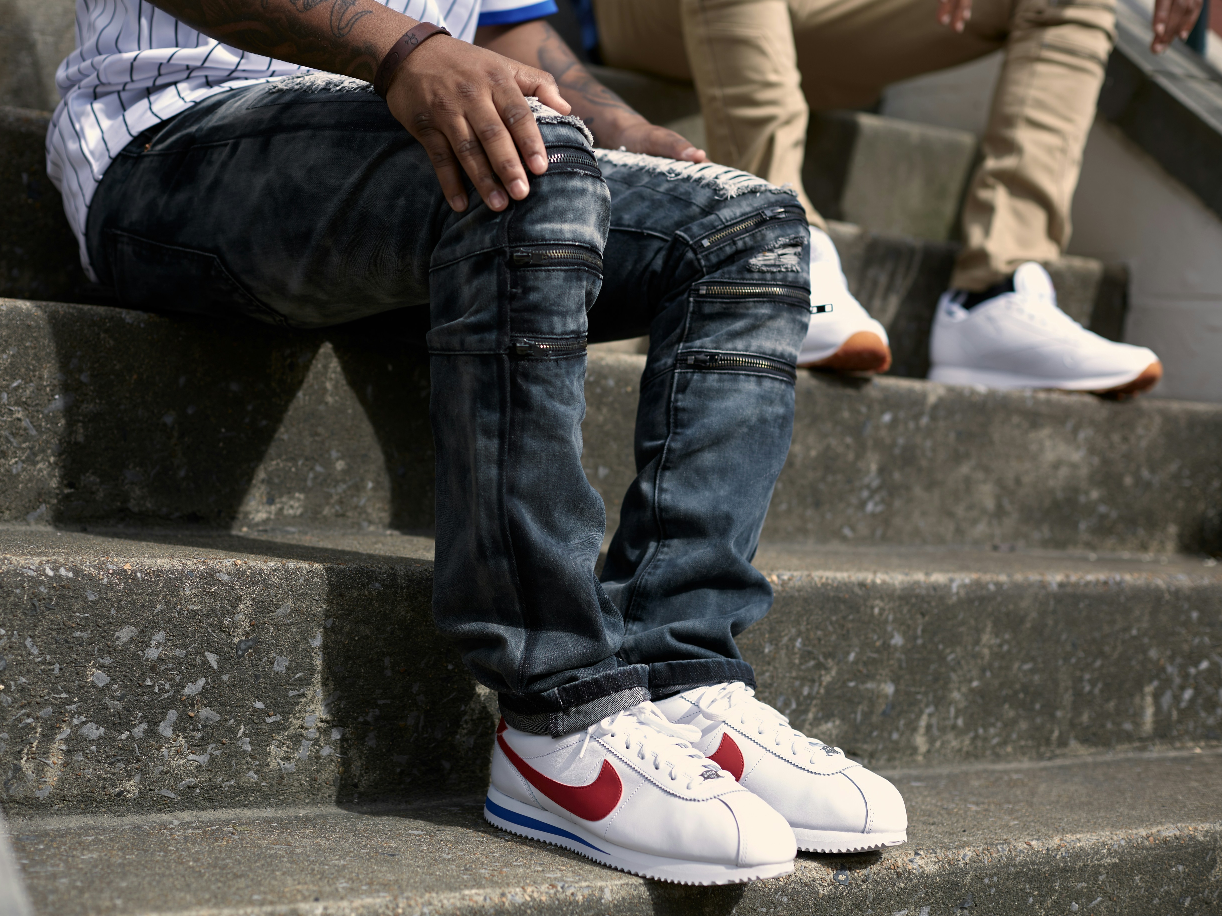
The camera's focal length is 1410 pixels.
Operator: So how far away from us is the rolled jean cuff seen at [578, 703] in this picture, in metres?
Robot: approximately 1.180 metres
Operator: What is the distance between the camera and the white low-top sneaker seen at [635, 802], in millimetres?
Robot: approximately 1149 millimetres
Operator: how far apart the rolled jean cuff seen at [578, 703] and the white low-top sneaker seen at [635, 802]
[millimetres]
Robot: approximately 93 millimetres
